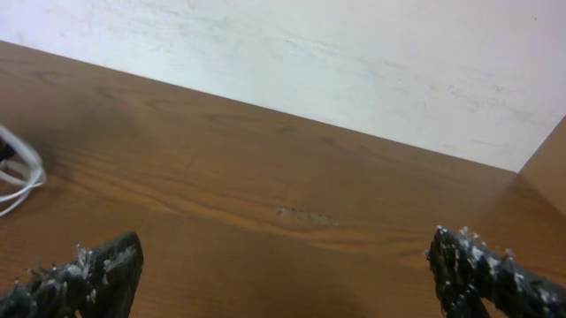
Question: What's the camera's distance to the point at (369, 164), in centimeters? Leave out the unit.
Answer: 49.9

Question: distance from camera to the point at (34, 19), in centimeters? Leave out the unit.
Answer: 54.2

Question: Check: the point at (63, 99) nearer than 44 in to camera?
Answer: Yes.

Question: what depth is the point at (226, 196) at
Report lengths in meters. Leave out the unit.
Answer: 0.351

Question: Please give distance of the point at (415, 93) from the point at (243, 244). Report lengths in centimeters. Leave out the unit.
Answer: 45.1

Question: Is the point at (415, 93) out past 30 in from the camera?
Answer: No.

